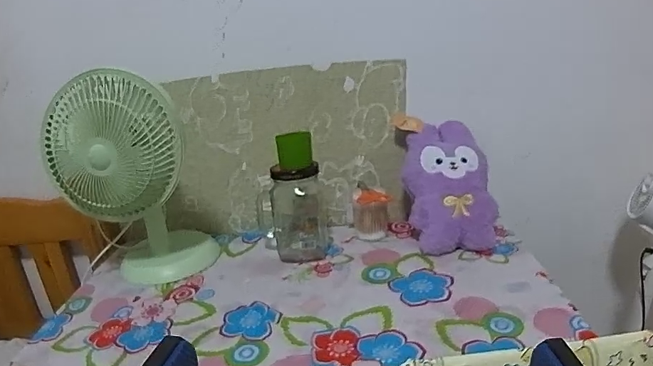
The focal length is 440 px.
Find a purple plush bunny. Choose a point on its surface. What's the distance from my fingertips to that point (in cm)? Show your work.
Where the fingertips would meet: pixel (366, 342), depth ~ 12.9 cm
Purple plush bunny: pixel (443, 168), depth ~ 65.0 cm
Ahead = object depth - fingertip depth = 65.0 - 12.9 = 52.1 cm
Right of the fingertips ~ 12.0 cm
Down from the fingertips ~ -11.6 cm
Straight-line distance = sqrt(ahead**2 + right**2 + down**2) = sqrt(52.1**2 + 12.0**2 + (-11.6)**2) = 54.7 cm
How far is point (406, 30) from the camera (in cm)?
67.0
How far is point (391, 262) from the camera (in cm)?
63.3
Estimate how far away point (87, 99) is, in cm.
46.4
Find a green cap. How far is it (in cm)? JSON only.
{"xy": [293, 146], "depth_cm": 60.3}
